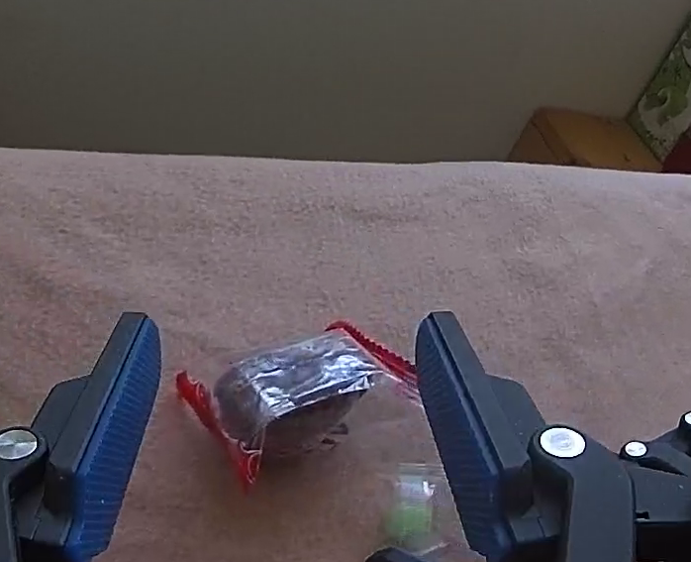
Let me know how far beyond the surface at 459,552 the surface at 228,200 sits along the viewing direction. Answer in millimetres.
62

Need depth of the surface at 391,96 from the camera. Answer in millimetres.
794

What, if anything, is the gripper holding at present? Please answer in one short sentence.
The gripper is not holding anything.

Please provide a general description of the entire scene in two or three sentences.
Two dark gripper fingers with blue ribbed pads extend over a surface covered with a soft, pinkish fabric. Between them lies a dark item in a clear wrapper with red ends, and a small transparent item with a green portion is nearby. A plain wall is visible in the background, with a wooden object and part of a green patterned item at the upper right.

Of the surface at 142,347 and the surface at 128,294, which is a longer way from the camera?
surface at 128,294

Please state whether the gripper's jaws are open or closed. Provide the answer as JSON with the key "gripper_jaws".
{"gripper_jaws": "open"}

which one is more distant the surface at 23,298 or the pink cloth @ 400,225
pink cloth @ 400,225

